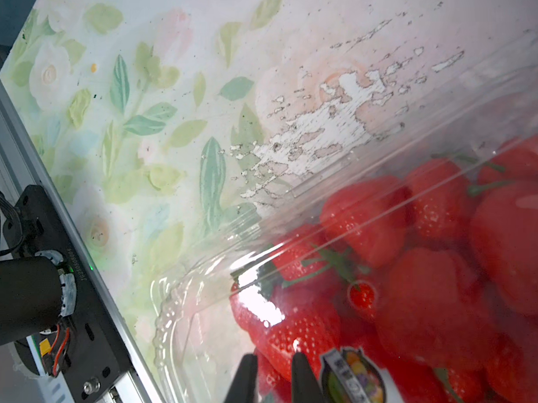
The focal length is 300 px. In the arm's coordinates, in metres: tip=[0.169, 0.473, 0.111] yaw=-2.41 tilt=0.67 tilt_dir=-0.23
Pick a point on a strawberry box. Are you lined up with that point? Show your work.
Strawberry box: at (463, 268)
Going straight down, the gripper lands at: (305, 325)
Error right in the image ≈ 0.061 m
Error up in the image ≈ 0.026 m
Image right, in the arm's axes = (cos(yaw), sin(yaw)) = (cos(-2.41), sin(-2.41)) = (-0.744, -0.668)
Image up, in the arm's axes = (-sin(yaw), cos(yaw)) = (0.668, -0.744)
Move = error right · image right + error up · image up = 0.061 · (-0.744, -0.668) + 0.026 · (0.668, -0.744) = (-0.028, -0.060) m
New position = tip + move = (0.169, 0.473) + (-0.028, -0.060) = (0.141, 0.413) m
Length of the move = √((-0.028)² + (-0.060)²) = 0.066 m
Lined up (within 0.02 m)? 0.066 ≥ 0.02, so no
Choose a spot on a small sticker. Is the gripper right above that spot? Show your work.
Small sticker: at (360, 392)
Going straight down, the gripper lands at: (305, 325)
Error right in the image ≈ 0.028 m
Error up in the image ≈ -0.005 m
Image right, in the arm's axes = (cos(yaw), sin(yaw)) = (cos(-2.41), sin(-2.41)) = (-0.744, -0.668)
Image up, in the arm's axes = (-sin(yaw), cos(yaw)) = (0.668, -0.744)
Move = error right · image right + error up · image up = 0.028 · (-0.744, -0.668) + (-0.005) · (0.668, -0.744) = (-0.024, -0.015) m
New position = tip + move = (0.169, 0.473) + (-0.024, -0.015) = (0.145, 0.458) m
Length of the move = √((-0.024)² + (-0.015)²) = 0.028 m
Lined up (within 0.02 m)? 0.028 ≥ 0.02, so no
